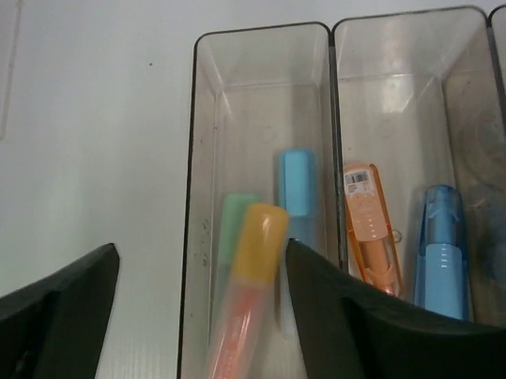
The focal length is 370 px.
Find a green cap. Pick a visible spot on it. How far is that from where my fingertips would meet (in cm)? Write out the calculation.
Where the fingertips would meet: at (201, 249), depth ≈ 14.9 cm
Green cap: at (237, 203), depth ≈ 24.5 cm
Forward = object depth - fingertip depth = 24.5 - 14.9 = 9.6 cm
Right of the fingertips ≈ 2.0 cm
Down from the fingertips ≈ -1.8 cm
Total distance = √(forward² + right² + down²) = √(9.6² + 2.0² + (-1.8)²) = 10.0 cm
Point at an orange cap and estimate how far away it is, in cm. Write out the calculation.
Location: (266, 222)
Opposite edges: (252, 280), (270, 205)
Apparent span = √((270 - 252)² + (280 - 205)²) = 77 px
True span ≈ 4.3 cm
Distance from the camera = focal length × true span / apparent span = 370 × 4.3 / 77 = 20.7 cm
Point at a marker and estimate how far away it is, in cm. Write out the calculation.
Location: (249, 290)
Opposite edges: (221, 304), (262, 315)
Apparent span = √((262 - 221)² + (315 - 304)²) = 42 px
True span ≈ 2.3 cm
Distance from the camera = focal length × true span / apparent span = 370 × 2.3 / 42 = 20.3 cm
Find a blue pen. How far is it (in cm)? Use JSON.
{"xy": [441, 276], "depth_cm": 20.1}
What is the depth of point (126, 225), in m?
0.26
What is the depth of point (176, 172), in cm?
26.6
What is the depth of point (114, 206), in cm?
26.9
